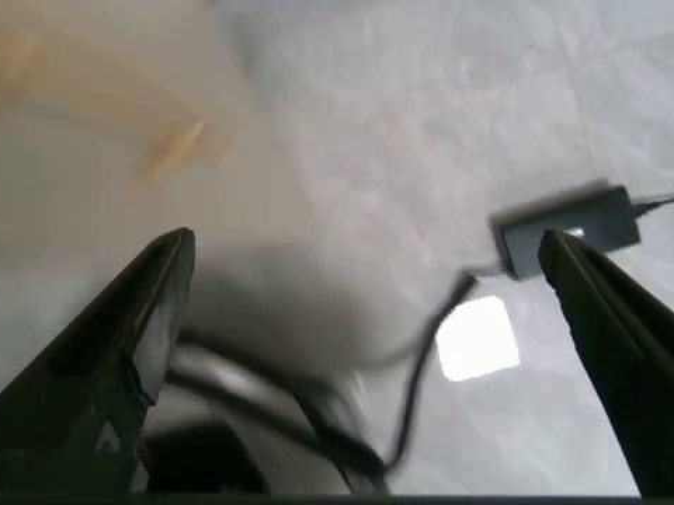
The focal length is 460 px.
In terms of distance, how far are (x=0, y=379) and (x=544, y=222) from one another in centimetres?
98.0

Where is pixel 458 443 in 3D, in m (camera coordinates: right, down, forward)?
(0.202, 0.319, 0.759)

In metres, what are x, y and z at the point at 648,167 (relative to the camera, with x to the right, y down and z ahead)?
(0.480, -0.131, 0.700)

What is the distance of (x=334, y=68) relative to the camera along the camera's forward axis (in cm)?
72.8

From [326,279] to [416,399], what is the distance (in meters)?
0.248

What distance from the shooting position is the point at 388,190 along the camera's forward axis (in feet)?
2.397

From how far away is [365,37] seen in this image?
72.0 centimetres

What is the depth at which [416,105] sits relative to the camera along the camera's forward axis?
0.721 meters

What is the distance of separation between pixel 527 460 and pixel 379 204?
49.2 cm

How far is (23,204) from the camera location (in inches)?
31.66

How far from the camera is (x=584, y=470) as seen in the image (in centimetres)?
75.1

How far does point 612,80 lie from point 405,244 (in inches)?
15.91

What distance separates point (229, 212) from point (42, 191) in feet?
1.122

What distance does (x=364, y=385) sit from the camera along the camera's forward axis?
760 mm

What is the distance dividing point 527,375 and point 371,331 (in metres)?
0.258

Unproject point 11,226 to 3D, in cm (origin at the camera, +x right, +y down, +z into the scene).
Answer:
(-58.0, -4.7, 80.9)

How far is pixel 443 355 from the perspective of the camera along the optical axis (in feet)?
2.406

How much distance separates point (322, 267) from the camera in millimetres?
754
